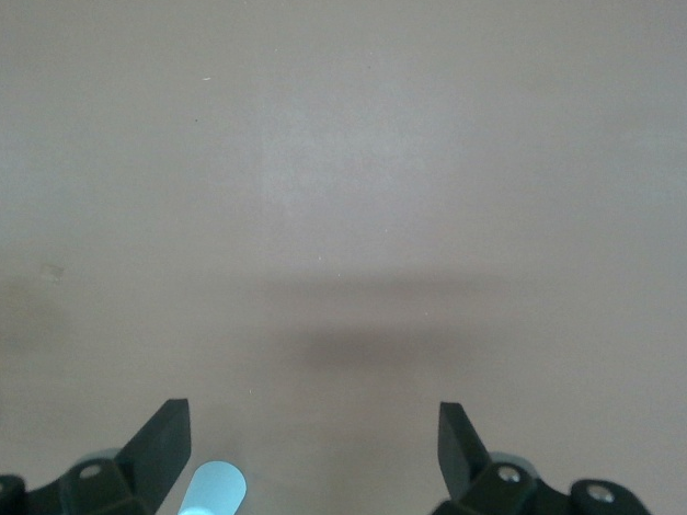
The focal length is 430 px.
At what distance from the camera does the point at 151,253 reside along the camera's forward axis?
0.548m

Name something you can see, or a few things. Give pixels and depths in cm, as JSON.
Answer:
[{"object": "light blue cup", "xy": [213, 491], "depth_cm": 53.4}]

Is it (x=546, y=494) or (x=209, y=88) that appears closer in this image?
(x=546, y=494)

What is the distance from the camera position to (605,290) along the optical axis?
53.9cm

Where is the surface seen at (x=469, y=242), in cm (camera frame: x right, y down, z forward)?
(16.0, -1.9, 53.6)

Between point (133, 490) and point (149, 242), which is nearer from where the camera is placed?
point (133, 490)

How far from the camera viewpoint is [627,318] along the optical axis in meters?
0.542

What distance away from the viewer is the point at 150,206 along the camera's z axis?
0.540 m

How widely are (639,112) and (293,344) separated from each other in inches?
20.49

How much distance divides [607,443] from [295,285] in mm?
471

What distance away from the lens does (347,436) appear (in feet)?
1.876

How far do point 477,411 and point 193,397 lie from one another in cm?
38.1

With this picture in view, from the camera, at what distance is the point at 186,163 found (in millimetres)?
533

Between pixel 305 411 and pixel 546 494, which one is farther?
pixel 305 411

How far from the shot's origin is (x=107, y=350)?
1.854ft

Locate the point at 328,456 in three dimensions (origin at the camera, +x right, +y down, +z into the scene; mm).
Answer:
(-21, 271, 576)

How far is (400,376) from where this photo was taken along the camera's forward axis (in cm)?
55.9

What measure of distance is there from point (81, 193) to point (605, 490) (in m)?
0.610
